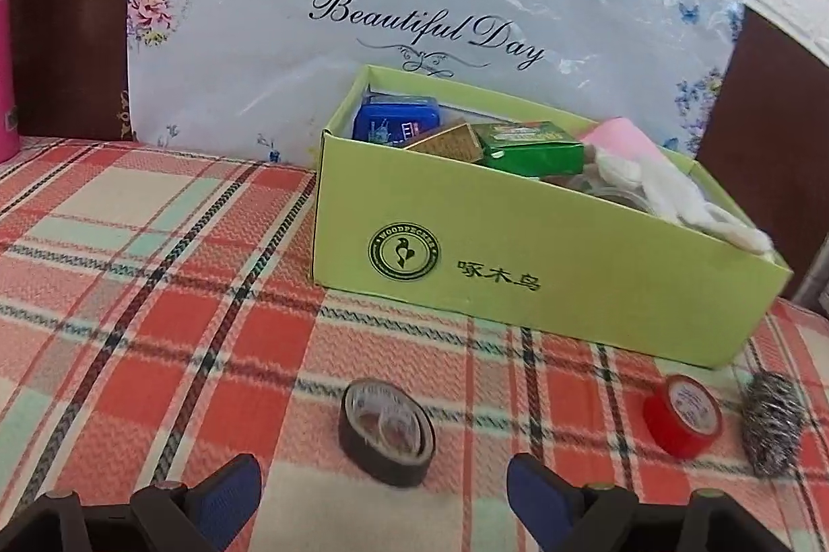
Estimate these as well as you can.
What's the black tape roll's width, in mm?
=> 45 mm
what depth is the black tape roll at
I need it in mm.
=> 188 mm
